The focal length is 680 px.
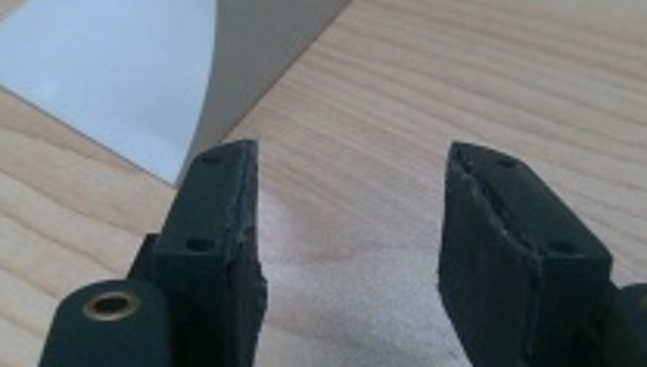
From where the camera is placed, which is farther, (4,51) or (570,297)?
(4,51)

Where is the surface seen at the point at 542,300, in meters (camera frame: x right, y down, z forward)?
(0.023, 0.013, 0.074)

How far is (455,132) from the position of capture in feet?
0.52

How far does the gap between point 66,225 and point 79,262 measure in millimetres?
11

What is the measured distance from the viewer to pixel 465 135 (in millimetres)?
159

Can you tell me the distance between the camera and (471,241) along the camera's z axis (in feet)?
0.30

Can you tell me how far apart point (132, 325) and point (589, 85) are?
133 millimetres

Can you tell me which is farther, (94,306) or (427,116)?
(427,116)

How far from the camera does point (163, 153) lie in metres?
0.16

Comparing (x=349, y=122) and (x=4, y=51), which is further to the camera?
(x=4, y=51)

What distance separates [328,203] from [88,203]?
57 millimetres

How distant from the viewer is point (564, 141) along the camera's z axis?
15.5 cm

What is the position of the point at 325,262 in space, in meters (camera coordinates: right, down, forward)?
(0.000, 0.017, 0.143)

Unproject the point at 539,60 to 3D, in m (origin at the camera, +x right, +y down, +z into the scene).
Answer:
(0.053, -0.030, 0.169)

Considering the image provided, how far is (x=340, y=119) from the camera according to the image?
165 millimetres

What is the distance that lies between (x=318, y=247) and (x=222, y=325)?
0.07 metres

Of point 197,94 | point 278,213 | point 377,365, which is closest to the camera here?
point 377,365

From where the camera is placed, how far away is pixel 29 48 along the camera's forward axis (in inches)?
7.47

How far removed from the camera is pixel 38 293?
0.479ft

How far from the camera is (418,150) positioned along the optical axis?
15.7cm

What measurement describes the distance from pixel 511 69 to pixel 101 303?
0.13 m

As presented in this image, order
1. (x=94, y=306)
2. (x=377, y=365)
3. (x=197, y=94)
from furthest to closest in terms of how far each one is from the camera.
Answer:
1. (x=197, y=94)
2. (x=377, y=365)
3. (x=94, y=306)

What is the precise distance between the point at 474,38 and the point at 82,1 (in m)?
0.12
